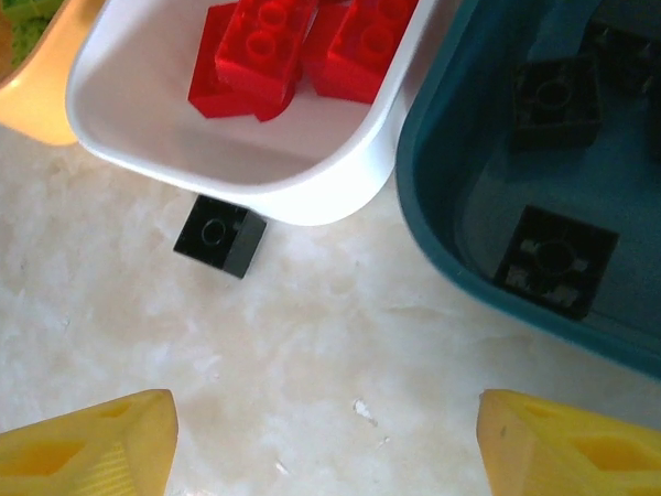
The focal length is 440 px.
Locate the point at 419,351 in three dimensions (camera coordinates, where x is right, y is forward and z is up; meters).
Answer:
(0.037, 0.182, -0.043)

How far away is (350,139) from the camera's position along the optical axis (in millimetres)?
145

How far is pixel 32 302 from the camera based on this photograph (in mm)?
257

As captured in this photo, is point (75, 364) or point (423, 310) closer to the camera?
point (423, 310)

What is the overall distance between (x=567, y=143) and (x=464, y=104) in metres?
0.048

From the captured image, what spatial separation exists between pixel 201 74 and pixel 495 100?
152mm

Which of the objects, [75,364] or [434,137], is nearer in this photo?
[434,137]

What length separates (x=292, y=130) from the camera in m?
0.233

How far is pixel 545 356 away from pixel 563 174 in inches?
2.97

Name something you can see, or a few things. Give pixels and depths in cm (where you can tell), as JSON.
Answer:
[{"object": "dark teal tray", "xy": [446, 233]}, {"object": "white tray", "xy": [303, 193], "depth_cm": 15.7}]

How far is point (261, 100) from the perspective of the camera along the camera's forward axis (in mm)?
225

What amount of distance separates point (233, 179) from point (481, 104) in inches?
5.11

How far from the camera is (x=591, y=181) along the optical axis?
0.178 m

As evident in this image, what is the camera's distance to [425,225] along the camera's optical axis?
129mm

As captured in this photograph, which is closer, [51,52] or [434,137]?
[434,137]

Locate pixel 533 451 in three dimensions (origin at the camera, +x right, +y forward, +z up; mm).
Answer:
(34, 71, -34)

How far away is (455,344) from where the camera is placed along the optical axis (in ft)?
0.586

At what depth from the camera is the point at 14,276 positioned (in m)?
0.268
